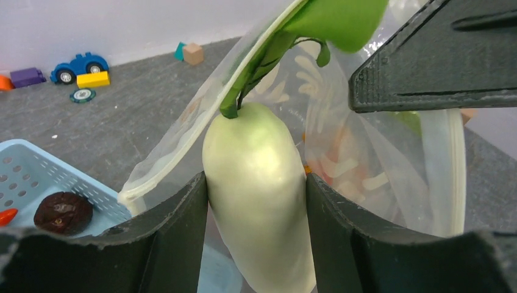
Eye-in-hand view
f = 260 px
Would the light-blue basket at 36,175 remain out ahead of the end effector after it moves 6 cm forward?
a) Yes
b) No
a) Yes
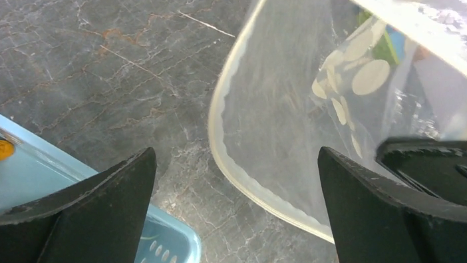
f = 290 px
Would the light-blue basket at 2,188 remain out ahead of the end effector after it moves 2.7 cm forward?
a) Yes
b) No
b) No
